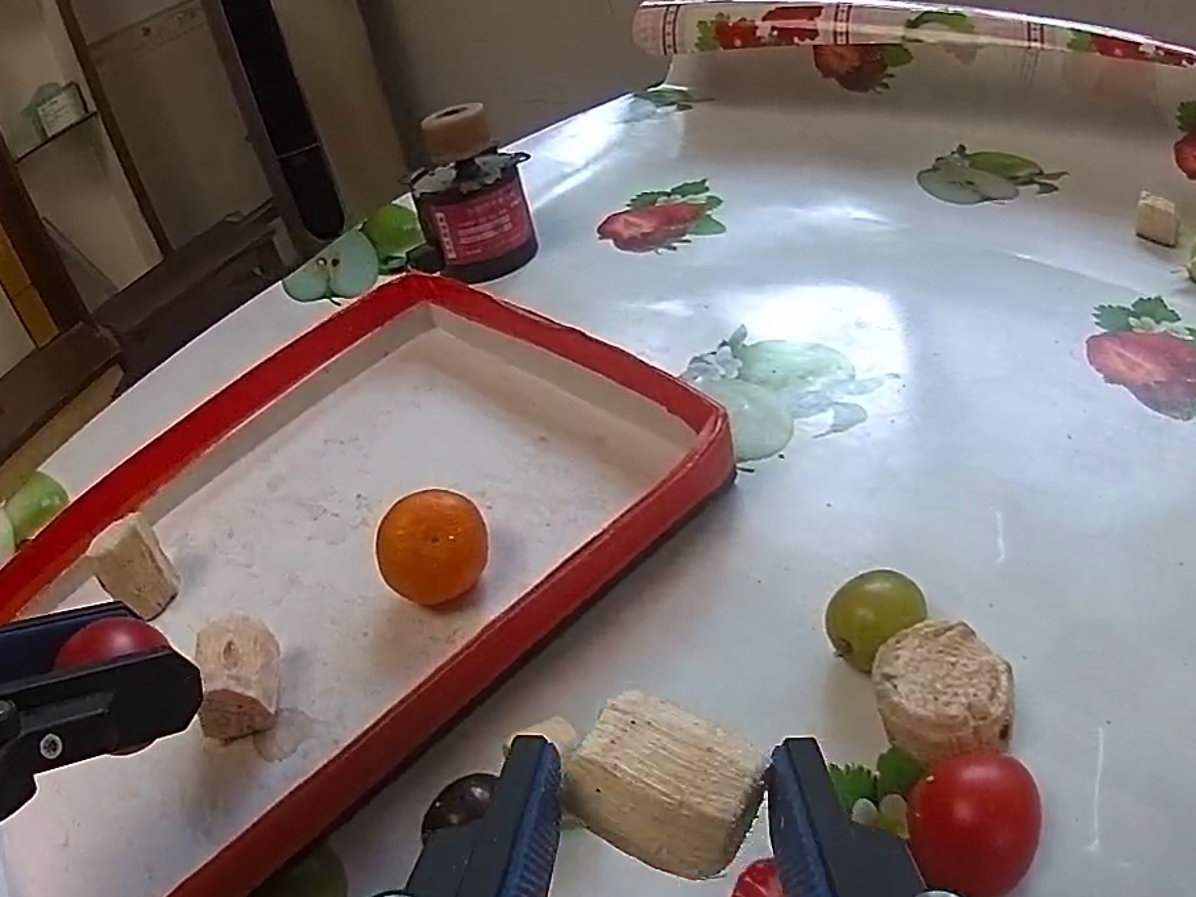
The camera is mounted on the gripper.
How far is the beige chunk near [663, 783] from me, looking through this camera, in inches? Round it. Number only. 5
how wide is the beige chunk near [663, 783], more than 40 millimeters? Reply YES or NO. NO.
